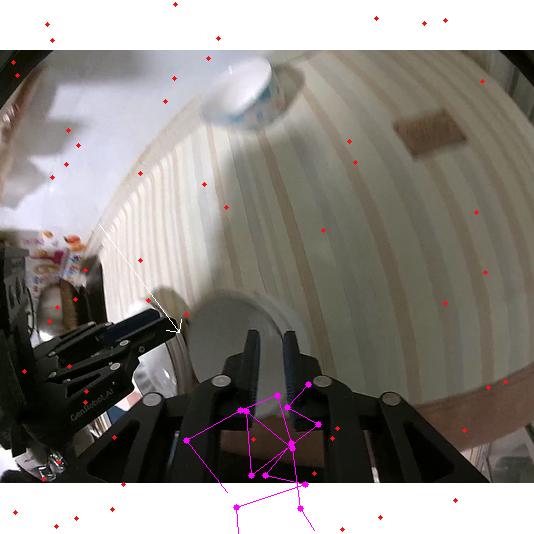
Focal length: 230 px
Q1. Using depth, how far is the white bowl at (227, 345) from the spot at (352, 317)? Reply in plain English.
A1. approx 11.5 centimetres

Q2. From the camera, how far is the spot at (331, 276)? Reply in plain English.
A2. Its depth is about 21.1 centimetres.

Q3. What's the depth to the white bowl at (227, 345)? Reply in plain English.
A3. 17.4 centimetres.

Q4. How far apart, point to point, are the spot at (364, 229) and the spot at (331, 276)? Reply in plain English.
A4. They're about 5.4 centimetres apart.

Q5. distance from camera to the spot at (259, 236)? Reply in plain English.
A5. 25.8 centimetres or so.

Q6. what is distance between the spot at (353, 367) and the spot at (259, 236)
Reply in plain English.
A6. The distance is about 17.4 centimetres.

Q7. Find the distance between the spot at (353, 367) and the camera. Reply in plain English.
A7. It's roughly 19.2 centimetres from the lens.

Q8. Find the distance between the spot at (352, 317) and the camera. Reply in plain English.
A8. 19.8 centimetres, roughly.

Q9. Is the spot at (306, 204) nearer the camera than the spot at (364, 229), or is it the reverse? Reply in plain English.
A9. Pretty sure it's the spot at (364, 229).

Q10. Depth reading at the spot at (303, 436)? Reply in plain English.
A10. Somewhere near 21.3 centimetres.

